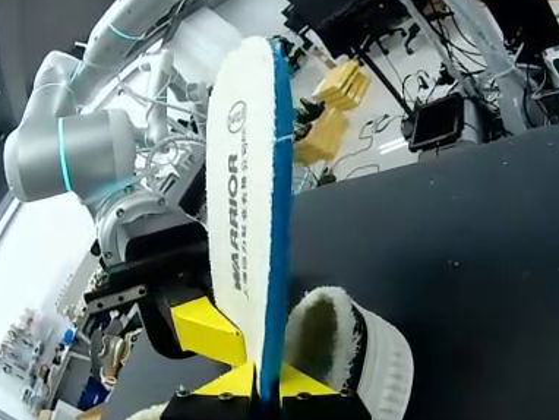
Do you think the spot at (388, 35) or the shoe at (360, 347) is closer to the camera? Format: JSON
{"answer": "shoe at (360, 347)"}
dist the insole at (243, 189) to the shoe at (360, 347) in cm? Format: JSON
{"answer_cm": 7.6}
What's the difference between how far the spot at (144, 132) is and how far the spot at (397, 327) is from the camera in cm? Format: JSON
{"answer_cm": 116.3}
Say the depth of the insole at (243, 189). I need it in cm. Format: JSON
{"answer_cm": 10.2}
